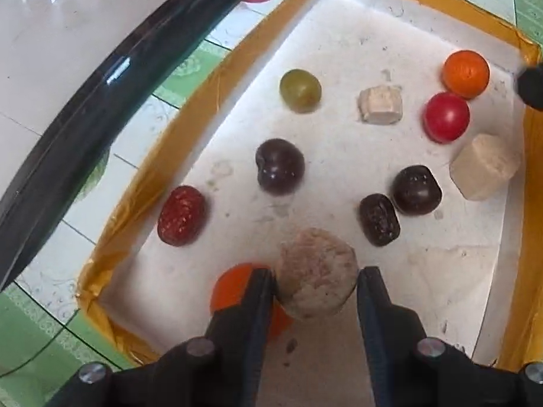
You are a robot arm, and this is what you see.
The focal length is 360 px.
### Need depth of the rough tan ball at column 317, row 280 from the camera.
roughly 11.5 centimetres

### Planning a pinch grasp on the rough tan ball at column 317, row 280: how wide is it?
roughly 2.8 centimetres

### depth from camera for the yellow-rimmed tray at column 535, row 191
roughly 18.5 centimetres

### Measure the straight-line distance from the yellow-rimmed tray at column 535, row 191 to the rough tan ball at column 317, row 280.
roughly 14.8 centimetres

